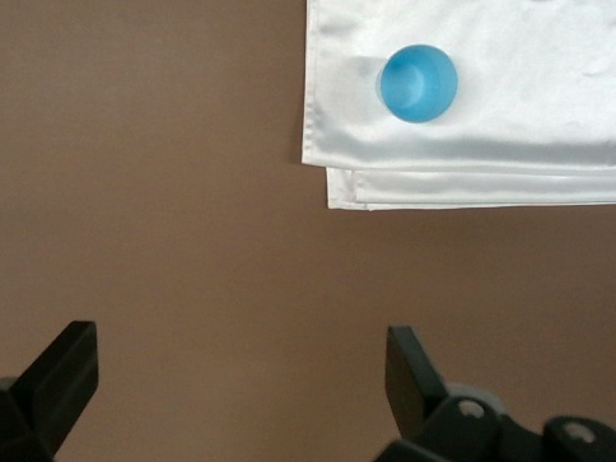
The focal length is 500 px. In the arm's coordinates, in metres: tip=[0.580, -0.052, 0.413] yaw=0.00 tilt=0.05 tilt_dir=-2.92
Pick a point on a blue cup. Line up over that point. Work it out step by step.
Blue cup: at (418, 79)
Where the gripper would land: (281, 180)
Error right in the picture ≈ 0.134 m
Error up in the picture ≈ 0.107 m
Picture right, in the arm's axes = (cos(yaw), sin(yaw)) = (cos(0.00), sin(0.00)) = (1.000, 0.000)
Picture up, in the arm's axes = (-sin(yaw), cos(yaw)) = (0.000, 1.000)
Move = error right · picture right + error up · picture up = 0.134 · (1.000, 0.000) + 0.107 · (0.000, 1.000) = (0.134, 0.107) m
New position = tip + move = (0.580, -0.052) + (0.134, 0.107) = (0.714, 0.055) m
Length of the move = √(0.134² + 0.107²) = 0.171 m
Lined up before moving (within 0.02 m)? 0.171 ≥ 0.02, so no
